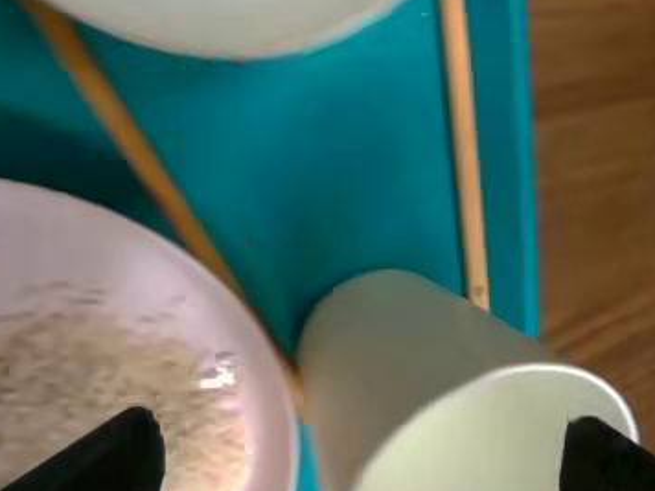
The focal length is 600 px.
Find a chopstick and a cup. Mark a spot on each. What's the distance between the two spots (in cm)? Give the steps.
Chopstick: at (54, 24), depth ≈ 15.1 cm
Cup: at (446, 401), depth ≈ 12.4 cm
Offset in the image plane ≈ 13.0 cm
Depth offset = 15.1 − 12.4 = 2.7 cm
Total distance = √(offset in the image plane² + depth offset²) = √(13.0² + 2.7²) = 13.3 cm
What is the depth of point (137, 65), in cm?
16.1
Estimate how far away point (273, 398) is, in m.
0.188
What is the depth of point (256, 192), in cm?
18.1
